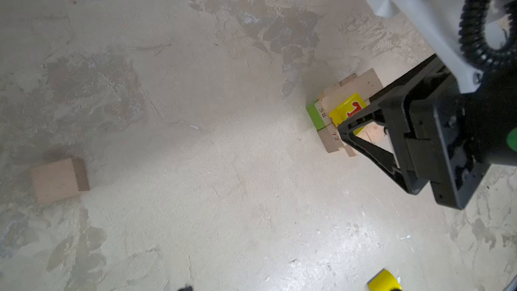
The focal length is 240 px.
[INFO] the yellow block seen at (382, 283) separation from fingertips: 242 millimeters
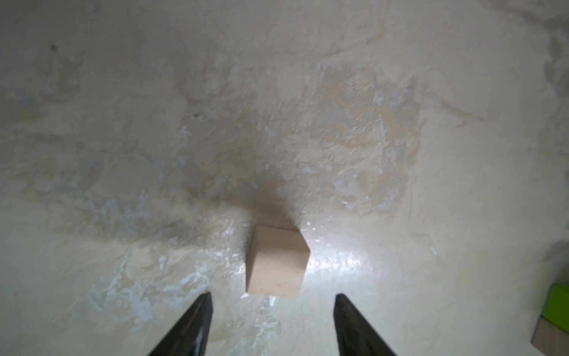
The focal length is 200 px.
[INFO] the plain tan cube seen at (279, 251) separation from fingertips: 16 millimeters
